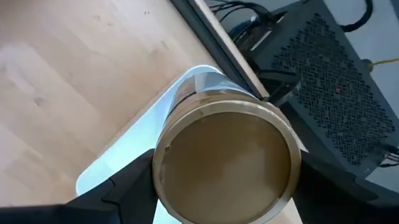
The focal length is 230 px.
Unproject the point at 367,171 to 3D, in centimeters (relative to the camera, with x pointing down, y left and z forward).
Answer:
(20.1, -56.6, 75.5)

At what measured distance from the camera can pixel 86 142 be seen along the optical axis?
0.984ft

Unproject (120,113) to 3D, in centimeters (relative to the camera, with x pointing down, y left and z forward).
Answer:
(0.2, 10.3, 30.0)

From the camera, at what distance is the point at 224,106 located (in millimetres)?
82

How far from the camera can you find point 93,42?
27.4 cm

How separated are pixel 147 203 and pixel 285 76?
29.1 centimetres

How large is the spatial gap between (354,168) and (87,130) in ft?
2.652

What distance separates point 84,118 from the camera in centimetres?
29.3

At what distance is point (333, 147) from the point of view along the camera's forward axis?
0.709 meters

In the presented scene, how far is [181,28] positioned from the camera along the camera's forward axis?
288 mm

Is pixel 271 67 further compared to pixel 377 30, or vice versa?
pixel 377 30

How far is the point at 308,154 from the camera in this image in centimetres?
9.4

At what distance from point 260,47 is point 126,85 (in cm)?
43.8

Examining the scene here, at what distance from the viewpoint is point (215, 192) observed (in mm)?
90

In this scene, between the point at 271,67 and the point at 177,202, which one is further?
the point at 271,67

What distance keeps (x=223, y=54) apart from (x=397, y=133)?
0.771m

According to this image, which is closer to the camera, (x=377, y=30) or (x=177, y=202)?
(x=177, y=202)

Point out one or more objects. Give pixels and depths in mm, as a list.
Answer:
- round tan-topped tub (224, 164): 88 mm
